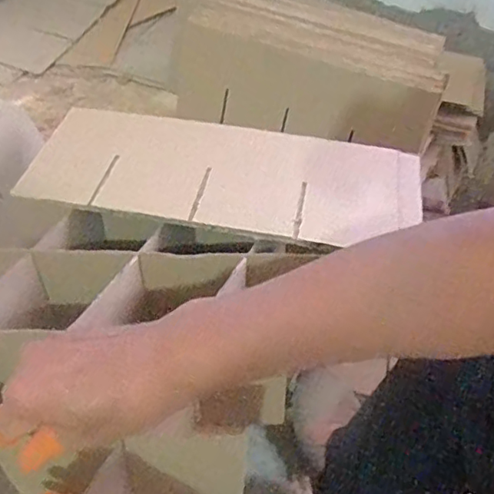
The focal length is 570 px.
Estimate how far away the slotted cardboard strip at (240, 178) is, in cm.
50.1
